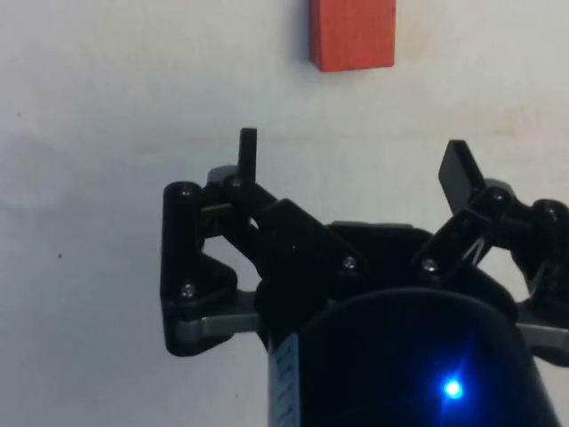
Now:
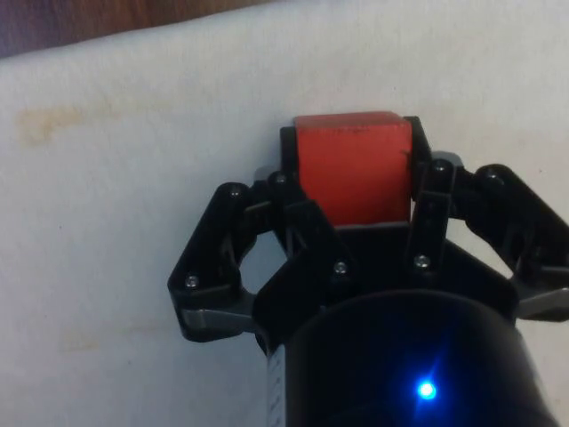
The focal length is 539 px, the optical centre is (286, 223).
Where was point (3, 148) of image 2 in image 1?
out of view
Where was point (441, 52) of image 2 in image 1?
out of view
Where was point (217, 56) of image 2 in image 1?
out of view
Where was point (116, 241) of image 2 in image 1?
[187, 69]
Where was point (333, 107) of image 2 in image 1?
out of view
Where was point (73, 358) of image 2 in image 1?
[142, 159]
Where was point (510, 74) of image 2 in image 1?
out of view
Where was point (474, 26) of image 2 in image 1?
out of view
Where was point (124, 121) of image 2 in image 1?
out of view
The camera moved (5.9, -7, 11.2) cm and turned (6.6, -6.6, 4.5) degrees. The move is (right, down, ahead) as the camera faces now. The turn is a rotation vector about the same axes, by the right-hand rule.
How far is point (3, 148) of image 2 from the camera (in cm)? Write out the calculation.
Same point in image 1: out of view, so can't triangulate
Depth by eye: about 27.1 cm
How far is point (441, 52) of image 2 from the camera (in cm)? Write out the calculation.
Same point in image 1: out of view, so can't triangulate
Depth by eye: about 26.3 cm
